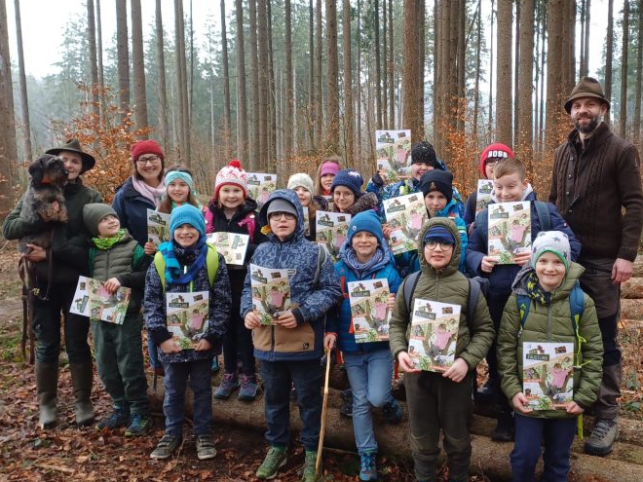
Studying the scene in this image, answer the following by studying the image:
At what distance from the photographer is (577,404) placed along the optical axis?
3174 mm

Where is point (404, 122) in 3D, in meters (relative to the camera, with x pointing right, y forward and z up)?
(1.84, 10.84, 2.60)

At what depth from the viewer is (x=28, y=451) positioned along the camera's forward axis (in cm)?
458

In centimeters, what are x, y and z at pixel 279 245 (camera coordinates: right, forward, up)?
(-33, 421, -4)

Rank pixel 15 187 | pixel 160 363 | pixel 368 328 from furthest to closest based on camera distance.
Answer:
1. pixel 15 187
2. pixel 160 363
3. pixel 368 328

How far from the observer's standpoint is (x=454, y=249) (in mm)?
3420

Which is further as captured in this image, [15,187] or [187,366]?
[15,187]

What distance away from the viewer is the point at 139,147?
5.35 metres

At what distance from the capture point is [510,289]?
366cm

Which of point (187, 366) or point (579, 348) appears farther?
point (187, 366)

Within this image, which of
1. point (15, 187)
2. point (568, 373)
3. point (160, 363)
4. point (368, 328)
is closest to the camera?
point (568, 373)

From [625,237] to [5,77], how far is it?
15.6 m

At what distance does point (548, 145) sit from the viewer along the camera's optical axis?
12.6 metres

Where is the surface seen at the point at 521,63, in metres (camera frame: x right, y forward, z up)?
(4.69, 11.23, 4.16)

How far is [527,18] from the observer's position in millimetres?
11157

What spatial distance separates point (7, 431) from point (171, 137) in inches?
1175

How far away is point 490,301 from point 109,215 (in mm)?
3382

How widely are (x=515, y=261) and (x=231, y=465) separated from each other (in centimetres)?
290

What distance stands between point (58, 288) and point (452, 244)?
11.8ft

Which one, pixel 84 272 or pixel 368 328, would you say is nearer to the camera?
pixel 368 328

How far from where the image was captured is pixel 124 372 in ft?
15.6

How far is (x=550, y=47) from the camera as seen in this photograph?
10873 mm

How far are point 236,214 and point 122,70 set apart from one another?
482 inches
